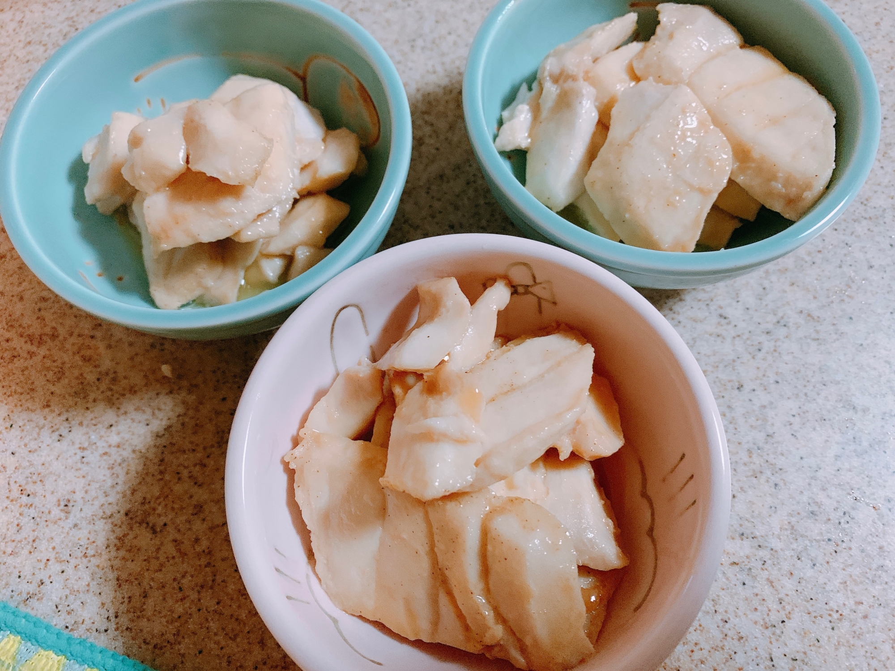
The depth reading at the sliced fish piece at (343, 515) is seventeen centimetres.
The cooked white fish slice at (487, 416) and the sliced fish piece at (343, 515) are four centimetres apart.
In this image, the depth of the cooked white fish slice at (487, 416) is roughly seventeen centimetres.
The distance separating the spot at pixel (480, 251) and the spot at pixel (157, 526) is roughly eleven centimetres.
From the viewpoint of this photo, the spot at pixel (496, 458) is sixteen centimetres away.
